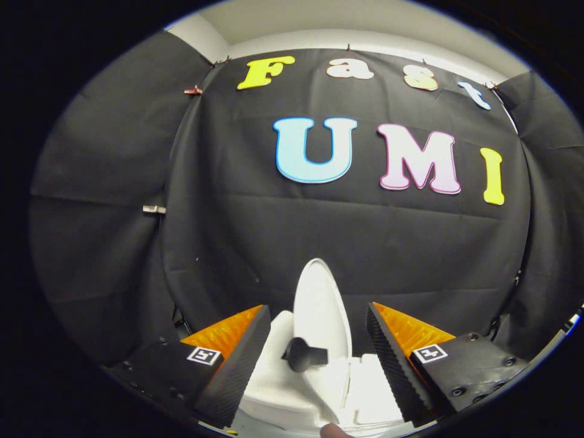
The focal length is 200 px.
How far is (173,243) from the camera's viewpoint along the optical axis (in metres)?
0.803

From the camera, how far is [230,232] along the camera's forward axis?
0.788m

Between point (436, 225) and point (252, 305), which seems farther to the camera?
point (252, 305)

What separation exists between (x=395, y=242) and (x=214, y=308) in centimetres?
87.5

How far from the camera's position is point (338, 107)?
73.0 centimetres

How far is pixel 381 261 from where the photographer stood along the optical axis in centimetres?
67.8

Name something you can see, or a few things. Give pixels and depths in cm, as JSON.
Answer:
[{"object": "black cloth wall", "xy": [351, 237], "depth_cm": 70.4}]

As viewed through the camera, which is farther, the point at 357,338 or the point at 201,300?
the point at 201,300

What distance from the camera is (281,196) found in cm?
75.2

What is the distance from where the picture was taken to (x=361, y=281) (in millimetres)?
689

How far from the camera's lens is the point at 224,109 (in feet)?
2.733

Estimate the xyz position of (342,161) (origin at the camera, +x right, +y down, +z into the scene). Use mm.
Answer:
(189, -256, 720)

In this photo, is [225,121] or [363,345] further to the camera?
[225,121]

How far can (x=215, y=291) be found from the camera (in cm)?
81.6

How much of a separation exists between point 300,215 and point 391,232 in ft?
1.146

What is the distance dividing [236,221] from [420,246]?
2.406 ft

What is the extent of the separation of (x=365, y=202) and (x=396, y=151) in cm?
28.6

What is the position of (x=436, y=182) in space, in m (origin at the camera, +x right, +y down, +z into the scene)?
(0.574, -0.181, 0.640)
